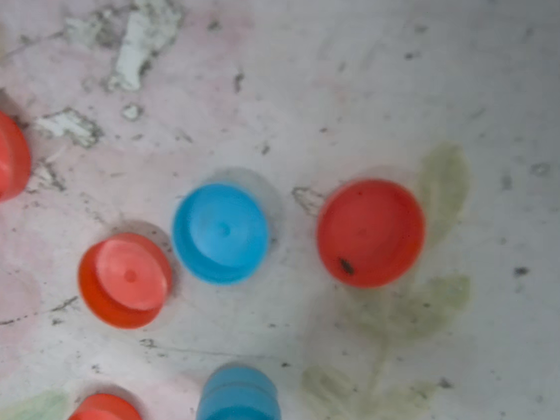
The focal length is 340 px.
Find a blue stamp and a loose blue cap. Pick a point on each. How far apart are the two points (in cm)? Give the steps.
Blue stamp: pixel (239, 404), depth ~ 9.3 cm
Loose blue cap: pixel (220, 232), depth ~ 9.5 cm
Offset in the image plane ~ 4.5 cm
Depth offset = 9.5 - 9.3 = 0.2 cm
Distance = sqrt(offset in the image plane**2 + depth offset**2) = sqrt(4.5**2 + 0.2**2) = 4.5 cm
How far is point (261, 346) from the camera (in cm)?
10.6
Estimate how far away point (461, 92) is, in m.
0.08
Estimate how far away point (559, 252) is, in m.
0.09
